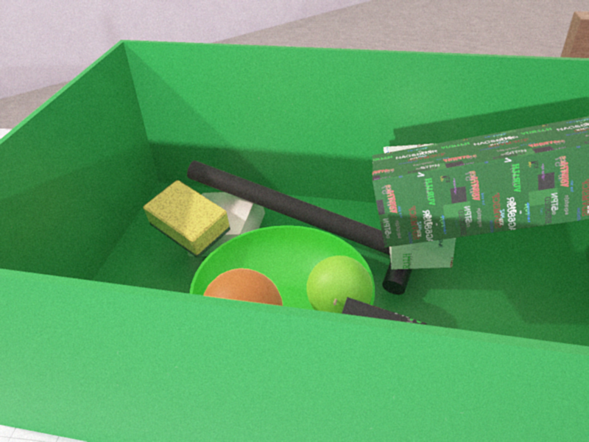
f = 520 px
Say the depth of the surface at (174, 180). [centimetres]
~77.5 cm

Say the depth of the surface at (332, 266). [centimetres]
~50.4 cm

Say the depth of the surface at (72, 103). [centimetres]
~55.8 cm

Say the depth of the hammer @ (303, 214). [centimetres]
~62.7 cm

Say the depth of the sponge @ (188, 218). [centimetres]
~59.1 cm

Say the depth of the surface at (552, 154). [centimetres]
~42.7 cm

